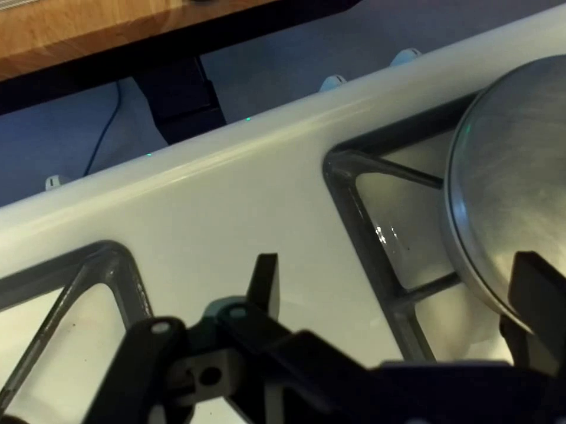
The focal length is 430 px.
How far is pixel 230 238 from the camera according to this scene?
30.0 centimetres

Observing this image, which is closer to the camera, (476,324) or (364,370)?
(364,370)

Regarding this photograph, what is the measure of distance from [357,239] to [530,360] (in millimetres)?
124

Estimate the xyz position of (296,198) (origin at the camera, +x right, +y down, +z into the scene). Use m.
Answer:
(0.010, -0.009, 0.305)

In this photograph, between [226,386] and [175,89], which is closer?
[226,386]

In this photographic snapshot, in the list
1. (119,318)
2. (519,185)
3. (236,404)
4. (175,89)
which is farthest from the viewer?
(175,89)

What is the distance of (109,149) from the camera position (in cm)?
125.2

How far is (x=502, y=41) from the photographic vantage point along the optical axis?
33.4cm

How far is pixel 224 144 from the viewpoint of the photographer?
31.4cm

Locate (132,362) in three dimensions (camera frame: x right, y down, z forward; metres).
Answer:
(-0.033, 0.033, 0.097)

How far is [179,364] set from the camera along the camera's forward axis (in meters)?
0.104

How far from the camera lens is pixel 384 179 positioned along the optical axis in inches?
12.24

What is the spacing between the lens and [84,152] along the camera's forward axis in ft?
4.117

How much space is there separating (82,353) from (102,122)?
1.088m

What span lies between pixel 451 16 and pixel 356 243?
1099 mm

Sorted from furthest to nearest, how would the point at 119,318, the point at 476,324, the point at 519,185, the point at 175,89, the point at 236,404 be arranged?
the point at 175,89 > the point at 119,318 > the point at 476,324 > the point at 519,185 > the point at 236,404

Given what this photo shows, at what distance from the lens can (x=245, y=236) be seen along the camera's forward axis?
0.300 metres

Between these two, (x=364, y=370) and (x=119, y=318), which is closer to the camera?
(x=364, y=370)

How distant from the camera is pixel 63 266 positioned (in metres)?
0.296

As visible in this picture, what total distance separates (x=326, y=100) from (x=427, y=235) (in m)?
0.124

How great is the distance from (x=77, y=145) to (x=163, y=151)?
3.528 ft

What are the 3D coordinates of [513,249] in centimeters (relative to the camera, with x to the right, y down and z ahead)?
(11.0, 1.8, 19.8)

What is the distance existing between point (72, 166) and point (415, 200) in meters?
1.162
